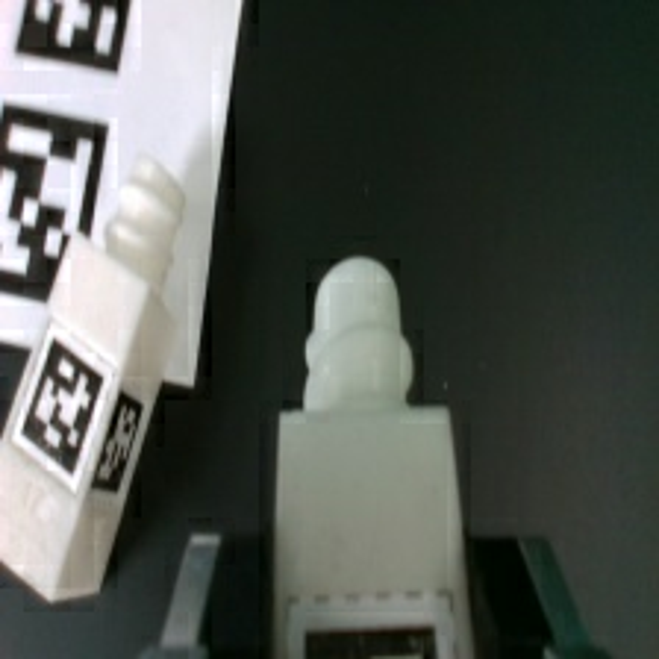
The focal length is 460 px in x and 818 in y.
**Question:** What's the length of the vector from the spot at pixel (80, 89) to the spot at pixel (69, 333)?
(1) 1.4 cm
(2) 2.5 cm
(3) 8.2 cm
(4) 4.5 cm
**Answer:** (3) 8.2 cm

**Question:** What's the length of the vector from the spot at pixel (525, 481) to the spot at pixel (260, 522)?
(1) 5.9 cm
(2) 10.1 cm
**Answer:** (2) 10.1 cm

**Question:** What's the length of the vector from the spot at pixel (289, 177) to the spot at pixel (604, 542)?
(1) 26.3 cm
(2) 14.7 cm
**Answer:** (2) 14.7 cm

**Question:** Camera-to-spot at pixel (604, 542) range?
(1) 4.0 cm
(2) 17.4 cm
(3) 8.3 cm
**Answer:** (2) 17.4 cm

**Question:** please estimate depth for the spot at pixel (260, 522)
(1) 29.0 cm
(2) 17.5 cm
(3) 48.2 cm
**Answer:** (2) 17.5 cm

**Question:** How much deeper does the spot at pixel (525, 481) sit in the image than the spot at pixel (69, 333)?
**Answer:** 2.5 cm

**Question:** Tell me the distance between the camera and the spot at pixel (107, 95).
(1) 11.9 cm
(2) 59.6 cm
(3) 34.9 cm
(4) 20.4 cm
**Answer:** (4) 20.4 cm

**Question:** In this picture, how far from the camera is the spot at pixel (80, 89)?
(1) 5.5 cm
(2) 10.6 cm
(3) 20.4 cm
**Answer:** (3) 20.4 cm

